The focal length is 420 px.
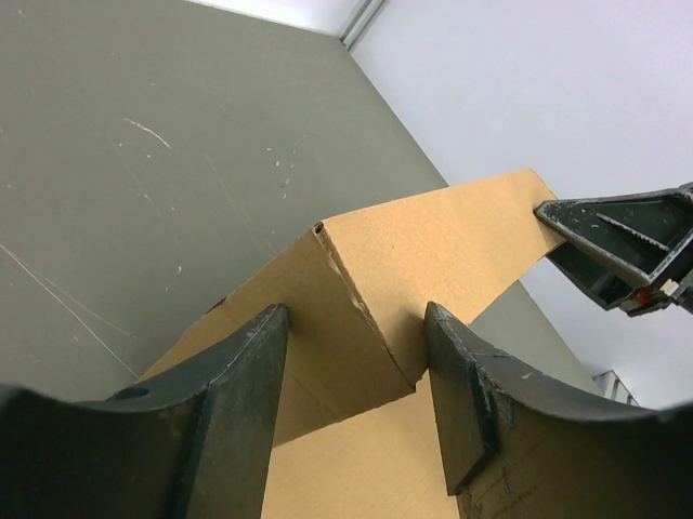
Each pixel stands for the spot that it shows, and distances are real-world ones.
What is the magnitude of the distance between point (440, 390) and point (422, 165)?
56.4cm

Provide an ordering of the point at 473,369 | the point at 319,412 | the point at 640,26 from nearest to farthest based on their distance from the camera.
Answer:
the point at 473,369
the point at 319,412
the point at 640,26

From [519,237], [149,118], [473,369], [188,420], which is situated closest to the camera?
[188,420]

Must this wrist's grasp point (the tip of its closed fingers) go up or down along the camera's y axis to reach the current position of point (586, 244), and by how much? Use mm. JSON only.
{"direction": "up", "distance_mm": 29}

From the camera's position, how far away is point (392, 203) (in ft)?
0.550

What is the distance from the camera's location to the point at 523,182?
29.8 centimetres

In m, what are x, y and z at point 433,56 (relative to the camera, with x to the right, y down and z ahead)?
(0.137, -0.342, 0.705)

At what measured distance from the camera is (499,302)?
569 mm

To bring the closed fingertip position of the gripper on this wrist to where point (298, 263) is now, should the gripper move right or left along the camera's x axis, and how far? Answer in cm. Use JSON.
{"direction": "left", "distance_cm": 1.9}

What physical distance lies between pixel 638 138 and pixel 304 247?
1.991 feet

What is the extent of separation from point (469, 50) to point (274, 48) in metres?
0.312

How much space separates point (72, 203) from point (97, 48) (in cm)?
17.8

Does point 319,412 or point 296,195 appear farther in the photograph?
point 296,195

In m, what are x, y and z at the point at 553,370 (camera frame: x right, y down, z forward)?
(0.270, 0.147, 0.562)

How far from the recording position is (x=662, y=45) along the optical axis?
0.526m

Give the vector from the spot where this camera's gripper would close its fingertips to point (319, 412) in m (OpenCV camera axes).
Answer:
(-0.012, 0.035, 0.001)

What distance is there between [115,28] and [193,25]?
104mm

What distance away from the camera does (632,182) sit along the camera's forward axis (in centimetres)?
58.1

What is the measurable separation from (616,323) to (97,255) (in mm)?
695

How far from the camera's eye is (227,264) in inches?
13.04

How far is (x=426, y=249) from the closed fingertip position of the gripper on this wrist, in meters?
0.042

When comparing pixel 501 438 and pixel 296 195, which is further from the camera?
pixel 296 195

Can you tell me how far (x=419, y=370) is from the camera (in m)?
0.135

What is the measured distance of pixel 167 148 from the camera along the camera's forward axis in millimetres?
356

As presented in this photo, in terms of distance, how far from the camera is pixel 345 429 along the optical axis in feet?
1.016

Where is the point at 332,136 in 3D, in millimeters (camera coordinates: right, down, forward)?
(-24, -156, 532)
